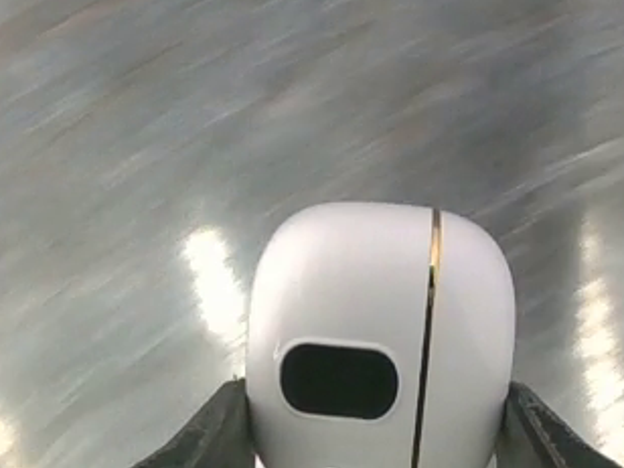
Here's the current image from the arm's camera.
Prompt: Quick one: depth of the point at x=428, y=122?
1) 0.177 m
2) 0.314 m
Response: 1)

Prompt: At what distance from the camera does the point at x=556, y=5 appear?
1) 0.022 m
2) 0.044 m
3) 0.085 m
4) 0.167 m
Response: 4)

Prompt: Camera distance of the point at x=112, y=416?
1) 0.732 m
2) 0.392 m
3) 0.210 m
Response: 3)

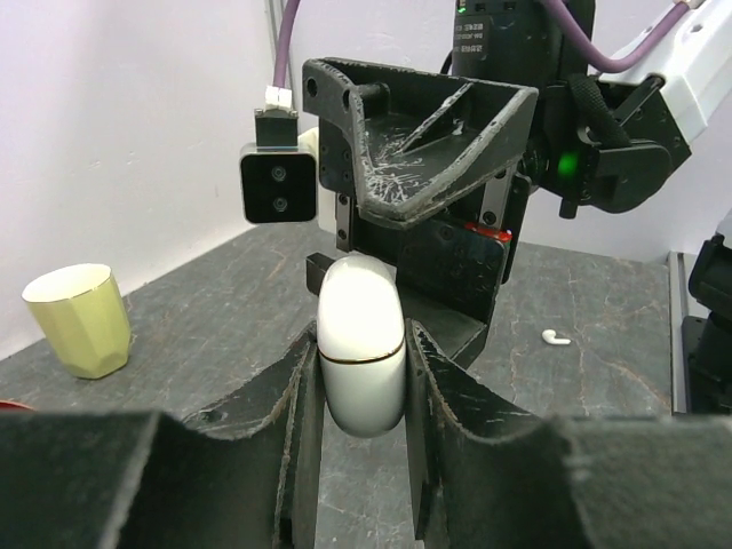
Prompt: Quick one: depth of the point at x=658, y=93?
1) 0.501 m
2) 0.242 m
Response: 2)

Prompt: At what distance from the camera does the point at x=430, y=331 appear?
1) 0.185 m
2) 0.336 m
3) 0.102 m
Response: 1)

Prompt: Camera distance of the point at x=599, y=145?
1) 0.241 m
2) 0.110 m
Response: 1)

